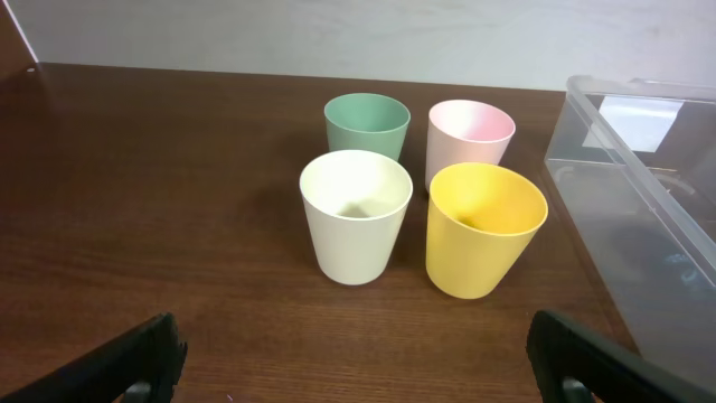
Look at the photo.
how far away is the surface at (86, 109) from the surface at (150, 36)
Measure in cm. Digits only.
16.8
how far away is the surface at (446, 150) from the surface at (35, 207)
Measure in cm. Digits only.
39.1
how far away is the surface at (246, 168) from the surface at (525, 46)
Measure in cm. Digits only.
45.5
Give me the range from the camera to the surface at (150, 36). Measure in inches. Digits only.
22.8
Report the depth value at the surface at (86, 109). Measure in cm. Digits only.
49.3
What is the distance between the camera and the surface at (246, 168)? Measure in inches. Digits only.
15.8
